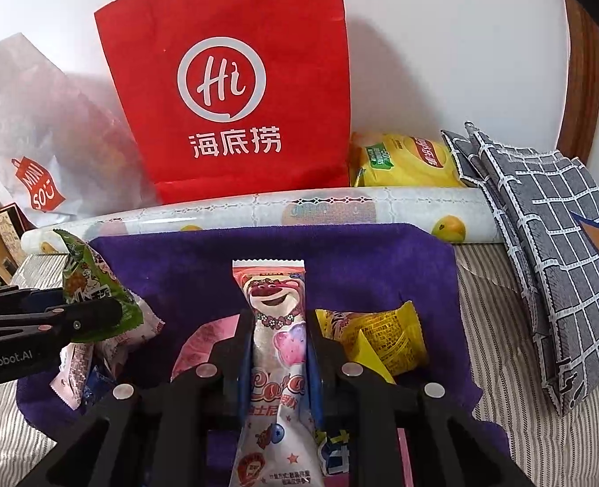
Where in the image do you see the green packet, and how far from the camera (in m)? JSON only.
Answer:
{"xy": [93, 291], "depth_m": 0.131}

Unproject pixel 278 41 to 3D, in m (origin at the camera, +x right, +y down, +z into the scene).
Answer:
(-0.013, -0.162, 0.174)

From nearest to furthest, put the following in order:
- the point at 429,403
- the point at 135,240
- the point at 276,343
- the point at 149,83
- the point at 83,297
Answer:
the point at 429,403
the point at 276,343
the point at 83,297
the point at 149,83
the point at 135,240

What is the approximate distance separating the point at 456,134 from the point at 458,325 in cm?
27.4

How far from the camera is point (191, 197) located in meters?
0.291

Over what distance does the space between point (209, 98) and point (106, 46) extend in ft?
0.420

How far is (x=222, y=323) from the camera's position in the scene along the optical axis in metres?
0.143

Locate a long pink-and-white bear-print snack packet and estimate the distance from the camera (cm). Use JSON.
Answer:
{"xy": [275, 366], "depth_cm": 8.9}

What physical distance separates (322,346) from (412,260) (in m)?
0.145

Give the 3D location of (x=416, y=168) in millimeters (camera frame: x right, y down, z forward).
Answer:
(133, -83, 278)

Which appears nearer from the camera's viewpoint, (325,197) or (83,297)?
(83,297)

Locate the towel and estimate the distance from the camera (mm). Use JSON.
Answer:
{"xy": [351, 268], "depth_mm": 228}

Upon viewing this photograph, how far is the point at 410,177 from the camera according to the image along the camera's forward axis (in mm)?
270

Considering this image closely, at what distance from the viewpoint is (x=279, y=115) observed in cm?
22.3

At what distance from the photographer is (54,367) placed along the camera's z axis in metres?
0.076

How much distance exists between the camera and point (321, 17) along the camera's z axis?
156 millimetres

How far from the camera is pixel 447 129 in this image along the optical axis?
341 mm

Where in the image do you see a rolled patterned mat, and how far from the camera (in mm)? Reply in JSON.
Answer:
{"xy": [280, 211], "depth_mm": 236}

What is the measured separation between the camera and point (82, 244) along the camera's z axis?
0.133 meters

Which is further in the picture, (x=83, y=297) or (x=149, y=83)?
(x=149, y=83)

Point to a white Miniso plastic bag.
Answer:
(31, 135)

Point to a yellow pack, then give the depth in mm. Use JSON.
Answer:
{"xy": [404, 162], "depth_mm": 283}

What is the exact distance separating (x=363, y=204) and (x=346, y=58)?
5.02 inches
